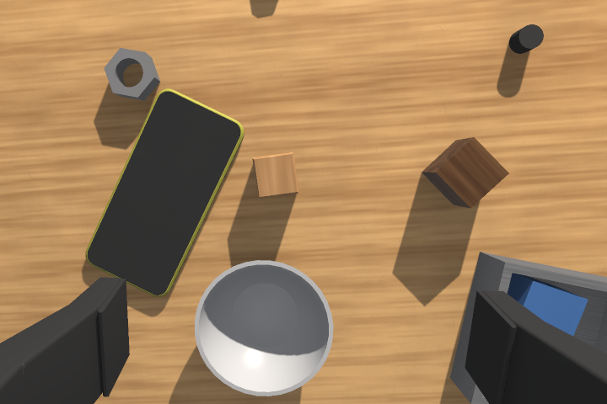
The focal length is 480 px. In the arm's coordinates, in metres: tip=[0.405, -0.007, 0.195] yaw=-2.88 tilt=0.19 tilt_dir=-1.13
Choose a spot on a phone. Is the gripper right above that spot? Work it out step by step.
Phone: pixel (164, 193)
Spot straight below the gripper: (287, 226)
Offset right in the image ≈ -0.091 m
Offset up in the image ≈ 0.022 m
Image right, in the arm's axes = (cos(yaw), sin(yaw)) = (cos(-2.88), sin(-2.88)) = (-0.966, -0.259)
Image up, in the arm's axes = (-sin(yaw), cos(yaw)) = (0.259, -0.966)
Move = offset right * image right + offset up * image up = -0.091 * (-0.966, -0.259) + 0.022 * (0.259, -0.966) = (0.094, 0.002) m
Target = tip + move = (0.405, -0.007) + (0.094, 0.002) = (0.499, -0.005) m
Length of the move = sqrt(0.094^2 + 0.002^2) = 0.094 m
Lined up (within 0.02 m)? 0.094 >= 0.02, so no
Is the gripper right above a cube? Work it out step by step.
Cube: pixel (276, 175)
Spot straight below the gripper: (287, 226)
Offset right in the image ≈ -0.010 m
Offset up in the image ≈ 0.038 m
Image right, in the arm's axes = (cos(yaw), sin(yaw)) = (cos(-2.88), sin(-2.88)) = (-0.966, -0.259)
Image up, in the arm's axes = (-sin(yaw), cos(yaw)) = (0.259, -0.966)
Move = offset right * image right + offset up * image up = -0.010 * (-0.966, -0.259) + 0.038 * (0.259, -0.966) = (0.020, -0.034) m
Target = tip + move = (0.405, -0.007) + (0.020, -0.034) = (0.425, -0.041) m
Length of the move = sqrt(0.020^2 + (-0.034)^2) = 0.039 m
Lined up (within 0.02 m)? 0.039 >= 0.02, so no
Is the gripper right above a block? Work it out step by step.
Block: pixel (548, 302)
Spot straight below the gripper: (287, 226)
Offset right in the image ≈ 0.169 m
Offset up in the image ≈ -0.039 m
Image right, in the arm's axes = (cos(yaw), sin(yaw)) = (cos(-2.88), sin(-2.88)) = (-0.966, -0.259)
Image up, in the arm's axes = (-sin(yaw), cos(yaw)) = (0.259, -0.966)
Move = offset right * image right + offset up * image up = 0.169 * (-0.966, -0.259) + (-0.039) * (0.259, -0.966) = (-0.173, -0.006) m
Target = tip + move = (0.405, -0.007) + (-0.173, -0.006) = (0.232, -0.013) m
Length of the move = sqrt((-0.173)^2 + (-0.006)^2) = 0.173 m
Lined up (within 0.02 m)? 0.173 >= 0.02, so no
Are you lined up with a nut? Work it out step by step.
Nut: pixel (119, 70)
Spot straight below the gripper: (287, 226)
Offset right in the image ≈ -0.126 m
Offset up in the image ≈ 0.111 m
Image right, in the arm's axes = (cos(yaw), sin(yaw)) = (cos(-2.88), sin(-2.88)) = (-0.966, -0.259)
Image up, in the arm's axes = (-sin(yaw), cos(yaw)) = (0.259, -0.966)
Move = offset right * image right + offset up * image up = -0.126 * (-0.966, -0.259) + 0.111 * (0.259, -0.966) = (0.150, -0.075) m
Target = tip + move = (0.405, -0.007) + (0.150, -0.075) = (0.555, -0.082) m
Length of the move = sqrt(0.150^2 + (-0.075)^2) = 0.168 m
Lined up (within 0.02 m)? 0.168 >= 0.02, so no
